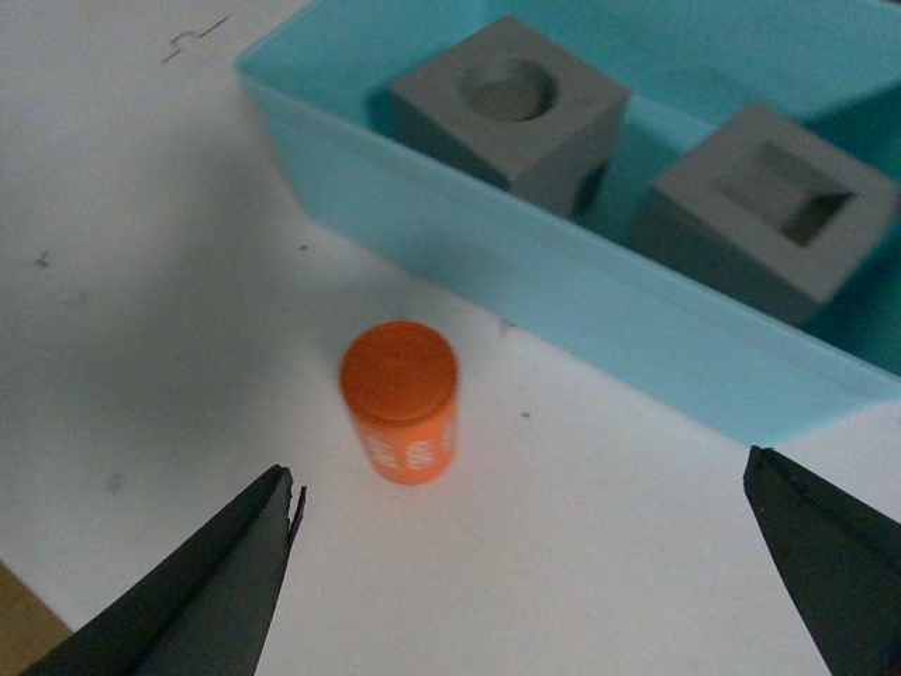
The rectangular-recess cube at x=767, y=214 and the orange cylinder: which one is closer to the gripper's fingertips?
The orange cylinder
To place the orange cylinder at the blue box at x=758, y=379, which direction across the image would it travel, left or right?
Right
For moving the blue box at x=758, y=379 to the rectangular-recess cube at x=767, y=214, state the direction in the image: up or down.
Up
